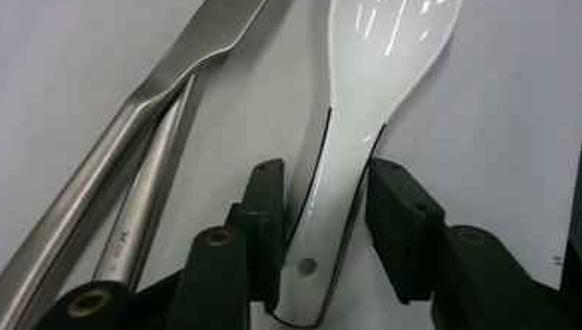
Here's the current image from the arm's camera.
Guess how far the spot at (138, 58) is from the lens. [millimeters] 123mm
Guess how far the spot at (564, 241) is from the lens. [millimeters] 108mm
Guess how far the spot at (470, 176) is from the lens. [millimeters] 113mm
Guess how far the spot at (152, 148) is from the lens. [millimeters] 115mm
